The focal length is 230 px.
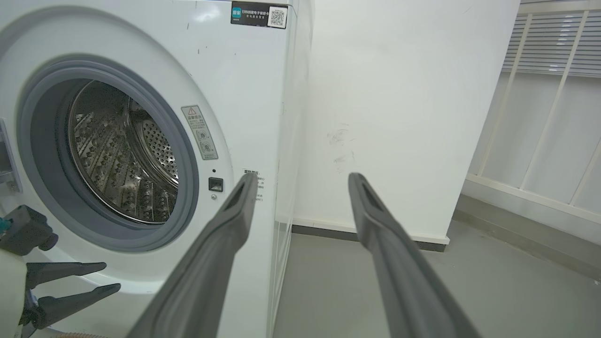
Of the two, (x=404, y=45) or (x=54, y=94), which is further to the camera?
(x=404, y=45)

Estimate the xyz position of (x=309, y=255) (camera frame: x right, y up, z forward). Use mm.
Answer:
(43, -367, 954)

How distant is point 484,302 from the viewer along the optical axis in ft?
2.618

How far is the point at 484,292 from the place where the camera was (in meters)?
0.843

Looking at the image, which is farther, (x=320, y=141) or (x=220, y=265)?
(x=320, y=141)

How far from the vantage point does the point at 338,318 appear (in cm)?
69.4

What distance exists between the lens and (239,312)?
1.409 feet

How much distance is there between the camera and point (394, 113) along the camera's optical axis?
2.922 feet

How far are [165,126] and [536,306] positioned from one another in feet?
4.231

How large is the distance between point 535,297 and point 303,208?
0.971 metres

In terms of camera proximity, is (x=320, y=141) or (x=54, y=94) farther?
(x=320, y=141)

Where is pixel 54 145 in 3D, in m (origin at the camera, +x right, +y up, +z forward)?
(-0.476, 0.041, 0.428)

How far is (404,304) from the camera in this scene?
6.0 centimetres

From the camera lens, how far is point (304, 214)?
1.075 m

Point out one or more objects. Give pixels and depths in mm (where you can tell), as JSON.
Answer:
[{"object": "machine", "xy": [235, 70], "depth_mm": 290}, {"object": "white wall", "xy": [399, 117], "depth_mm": 893}, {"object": "louvred panel", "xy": [554, 42]}]

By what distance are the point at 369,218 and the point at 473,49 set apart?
101.2cm

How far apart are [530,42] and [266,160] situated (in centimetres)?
157.9

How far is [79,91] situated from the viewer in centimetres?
42.1
